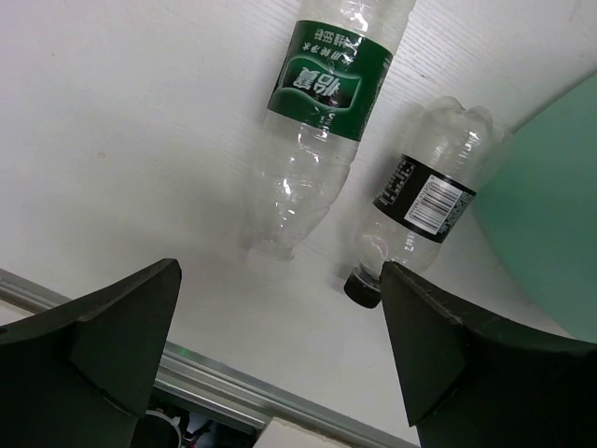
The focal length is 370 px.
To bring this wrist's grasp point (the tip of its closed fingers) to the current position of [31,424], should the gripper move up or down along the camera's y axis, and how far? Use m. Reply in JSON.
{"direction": "down", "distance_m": 0.021}

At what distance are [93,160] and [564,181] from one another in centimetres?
34.6

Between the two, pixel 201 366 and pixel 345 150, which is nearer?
pixel 345 150

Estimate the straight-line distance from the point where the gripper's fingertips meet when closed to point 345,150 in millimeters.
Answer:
121

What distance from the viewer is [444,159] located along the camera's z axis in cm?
22.9

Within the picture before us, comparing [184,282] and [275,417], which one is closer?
[184,282]

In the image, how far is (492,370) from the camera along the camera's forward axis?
66 millimetres

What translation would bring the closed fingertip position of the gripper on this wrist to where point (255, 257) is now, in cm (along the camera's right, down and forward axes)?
(-2.4, 0.7, 15.2)

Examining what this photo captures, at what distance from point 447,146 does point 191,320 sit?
0.245 meters

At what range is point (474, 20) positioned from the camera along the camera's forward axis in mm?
249

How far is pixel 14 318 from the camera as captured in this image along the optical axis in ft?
0.991

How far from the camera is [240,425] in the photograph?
1.165ft

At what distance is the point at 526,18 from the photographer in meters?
0.250

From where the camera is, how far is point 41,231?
11.36 inches

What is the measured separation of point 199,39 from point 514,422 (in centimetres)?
26.6

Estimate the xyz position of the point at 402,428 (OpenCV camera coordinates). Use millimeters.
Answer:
(113, 204, 369)

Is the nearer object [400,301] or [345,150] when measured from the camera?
[400,301]

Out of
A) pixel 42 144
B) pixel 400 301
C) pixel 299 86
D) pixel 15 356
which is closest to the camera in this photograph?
pixel 15 356

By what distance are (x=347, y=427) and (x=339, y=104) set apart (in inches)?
12.32

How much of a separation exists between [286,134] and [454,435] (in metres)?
0.191

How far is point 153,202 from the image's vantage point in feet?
0.931

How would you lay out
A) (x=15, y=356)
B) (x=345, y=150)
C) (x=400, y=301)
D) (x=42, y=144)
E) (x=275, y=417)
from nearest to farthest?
(x=15, y=356), (x=400, y=301), (x=345, y=150), (x=42, y=144), (x=275, y=417)

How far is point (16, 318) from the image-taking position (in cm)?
30.2

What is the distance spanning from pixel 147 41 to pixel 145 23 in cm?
1.1

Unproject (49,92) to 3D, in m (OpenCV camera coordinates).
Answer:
(-0.171, -0.095, 0.256)

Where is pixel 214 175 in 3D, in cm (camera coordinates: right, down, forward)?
(-5.9, -4.0, 27.8)

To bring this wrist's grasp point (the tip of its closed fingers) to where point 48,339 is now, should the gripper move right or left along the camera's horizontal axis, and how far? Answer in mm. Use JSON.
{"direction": "left", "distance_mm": 44}
